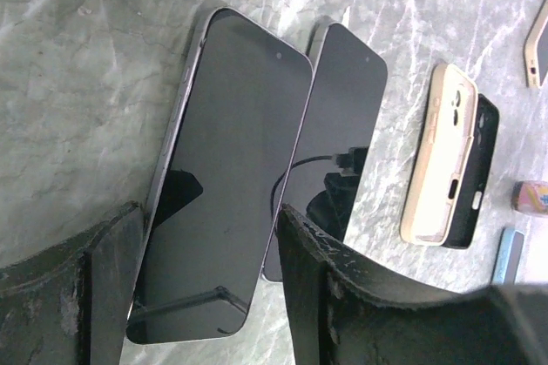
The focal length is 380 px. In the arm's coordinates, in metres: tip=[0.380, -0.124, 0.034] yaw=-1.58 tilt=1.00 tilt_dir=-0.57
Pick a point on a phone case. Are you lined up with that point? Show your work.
Phone case: pixel (471, 193)
Where the gripper would land if lowered vertically: (187, 202)
Offset right in the picture ≈ 0.356 m
Offset up in the picture ≈ -0.032 m (measured in the arm's xy plane; from this camera angle, the point appears above the landing spot)
Picture right, in the arm's axes = (cos(yaw), sin(yaw)) = (cos(-1.58), sin(-1.58)) = (-0.009, -1.000)
Picture up, in the arm's axes = (-sin(yaw), cos(yaw)) = (1.000, -0.009)
Move = offset right × picture right + offset up × picture up = 0.356 × (-0.009, -1.000) + (-0.032) × (1.000, -0.009) = (-0.035, -0.356) m
Goal = tip + move = (0.380, -0.124) + (-0.035, -0.356) = (0.345, -0.480) m
Distance to move = √((-0.035)² + (-0.356)²) = 0.358 m
Lined up (within 0.02 m)? 0.358 ≥ 0.02, so no
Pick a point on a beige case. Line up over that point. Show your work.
Beige case: pixel (453, 89)
Where the gripper would land if lowered vertically: (187, 202)
Offset right in the picture ≈ 0.275 m
Offset up in the picture ≈ 0.070 m
Picture right, in the arm's axes = (cos(yaw), sin(yaw)) = (cos(-1.58), sin(-1.58)) = (-0.009, -1.000)
Picture up, in the arm's axes = (-sin(yaw), cos(yaw)) = (1.000, -0.009)
Move = offset right × picture right + offset up × picture up = 0.275 × (-0.009, -1.000) + 0.070 × (1.000, -0.009) = (0.068, -0.276) m
Goal = tip + move = (0.380, -0.124) + (0.068, -0.276) = (0.448, -0.400) m
Distance to move = √(0.068² + (-0.276)²) = 0.284 m
Lined up before moving (within 0.02 m)? 0.284 ≥ 0.02, so no
